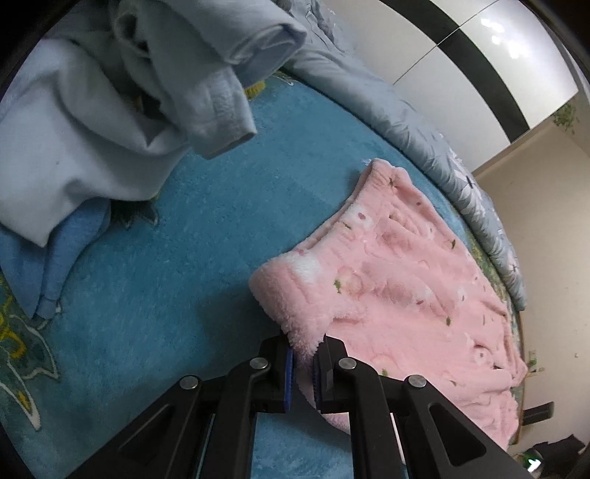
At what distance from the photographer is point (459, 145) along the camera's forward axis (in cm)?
133.7

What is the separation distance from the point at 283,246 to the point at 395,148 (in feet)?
1.455

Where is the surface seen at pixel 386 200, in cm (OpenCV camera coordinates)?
(10.5, -7.0, 25.2)

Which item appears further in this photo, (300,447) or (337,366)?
(300,447)

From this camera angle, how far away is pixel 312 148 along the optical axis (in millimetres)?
269

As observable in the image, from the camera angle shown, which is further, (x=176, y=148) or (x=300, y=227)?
(x=300, y=227)

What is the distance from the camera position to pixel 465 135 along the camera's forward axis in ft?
4.085

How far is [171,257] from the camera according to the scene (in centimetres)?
13.0

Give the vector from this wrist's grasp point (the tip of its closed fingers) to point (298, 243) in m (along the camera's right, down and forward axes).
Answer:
(0.000, -0.048, 0.060)

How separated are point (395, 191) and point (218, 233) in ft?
0.747

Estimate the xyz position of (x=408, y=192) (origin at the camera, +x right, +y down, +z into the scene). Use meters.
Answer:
(0.153, -0.092, 0.281)

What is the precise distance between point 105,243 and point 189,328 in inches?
3.15

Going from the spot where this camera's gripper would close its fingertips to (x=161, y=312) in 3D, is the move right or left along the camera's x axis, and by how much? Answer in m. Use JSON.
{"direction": "left", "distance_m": 0.081}

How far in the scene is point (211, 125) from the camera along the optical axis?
0.071 meters

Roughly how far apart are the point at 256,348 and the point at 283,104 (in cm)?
33.3

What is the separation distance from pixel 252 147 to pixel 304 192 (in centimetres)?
7.3

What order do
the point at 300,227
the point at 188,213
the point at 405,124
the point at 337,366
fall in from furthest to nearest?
the point at 405,124
the point at 300,227
the point at 188,213
the point at 337,366

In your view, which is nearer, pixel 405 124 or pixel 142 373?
pixel 142 373

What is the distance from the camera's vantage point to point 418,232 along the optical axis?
0.273 m

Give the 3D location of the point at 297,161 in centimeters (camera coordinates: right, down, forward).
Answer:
(-0.2, -10.9, 23.8)

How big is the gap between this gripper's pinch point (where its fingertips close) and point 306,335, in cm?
3.5

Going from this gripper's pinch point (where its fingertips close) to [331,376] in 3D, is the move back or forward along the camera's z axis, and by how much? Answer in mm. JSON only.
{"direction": "back", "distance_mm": 56}

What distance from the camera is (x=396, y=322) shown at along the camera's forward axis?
7.29 inches

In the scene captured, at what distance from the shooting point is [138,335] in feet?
0.332

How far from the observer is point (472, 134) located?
120.7 centimetres

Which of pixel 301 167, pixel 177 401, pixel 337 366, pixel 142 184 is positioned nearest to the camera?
pixel 177 401

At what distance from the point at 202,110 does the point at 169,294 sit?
0.340ft
